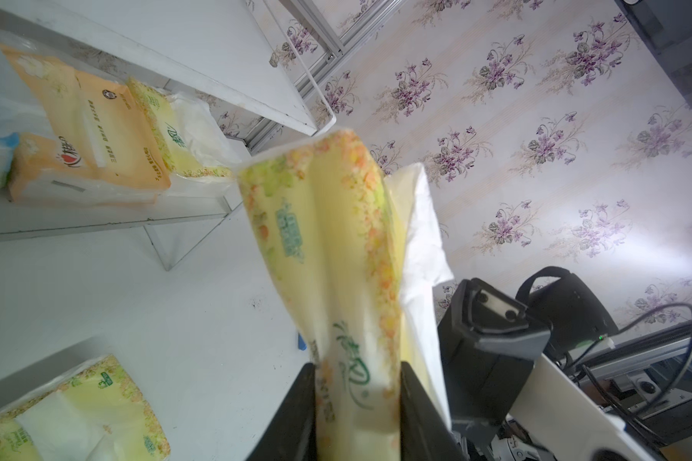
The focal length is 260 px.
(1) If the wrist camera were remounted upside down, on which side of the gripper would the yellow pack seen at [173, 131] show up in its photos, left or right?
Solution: Right
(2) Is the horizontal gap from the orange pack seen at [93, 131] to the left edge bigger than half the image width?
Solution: No
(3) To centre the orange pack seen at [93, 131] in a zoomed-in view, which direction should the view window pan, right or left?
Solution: Left
